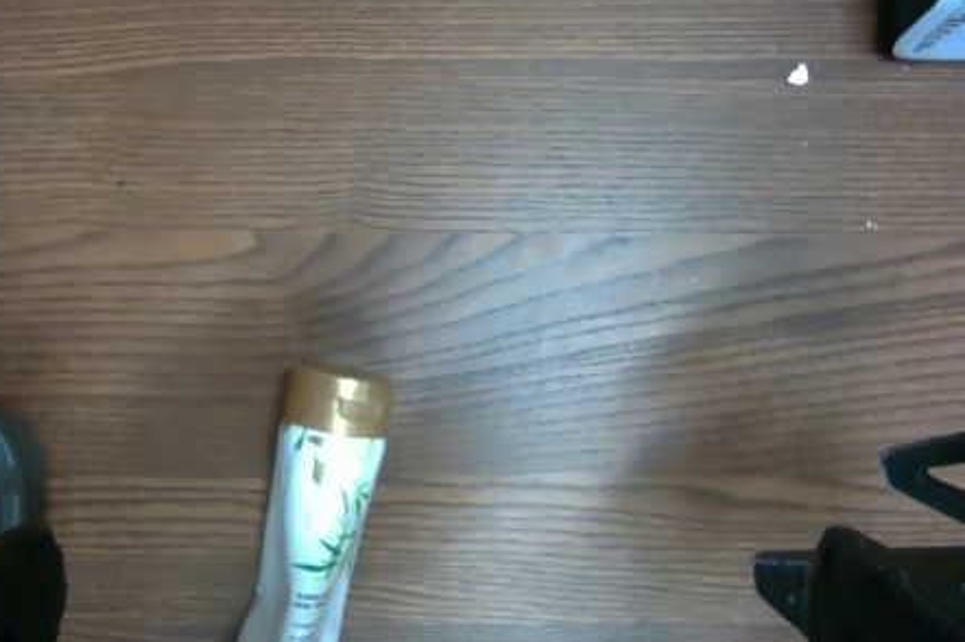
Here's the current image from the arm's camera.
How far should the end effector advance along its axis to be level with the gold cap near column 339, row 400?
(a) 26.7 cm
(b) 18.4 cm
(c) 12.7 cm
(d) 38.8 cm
b
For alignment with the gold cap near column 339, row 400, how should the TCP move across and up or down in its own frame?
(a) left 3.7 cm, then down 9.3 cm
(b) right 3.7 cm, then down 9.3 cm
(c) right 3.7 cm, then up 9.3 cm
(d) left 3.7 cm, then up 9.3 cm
a
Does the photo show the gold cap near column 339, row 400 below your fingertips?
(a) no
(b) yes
a
